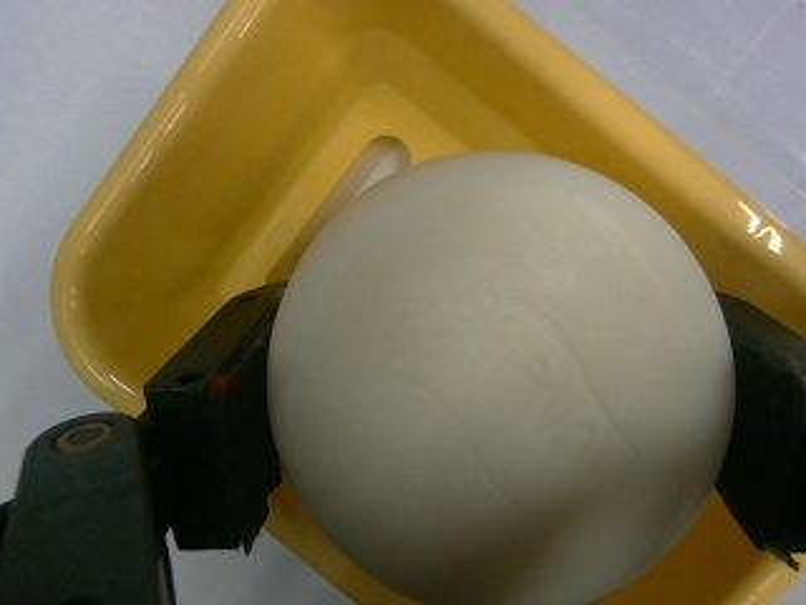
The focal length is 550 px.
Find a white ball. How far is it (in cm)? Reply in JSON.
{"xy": [502, 361], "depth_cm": 6.5}
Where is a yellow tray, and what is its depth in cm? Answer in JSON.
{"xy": [313, 76], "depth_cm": 10.2}
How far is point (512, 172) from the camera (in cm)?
7.2
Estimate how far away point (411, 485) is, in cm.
6.7
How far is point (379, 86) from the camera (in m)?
0.108
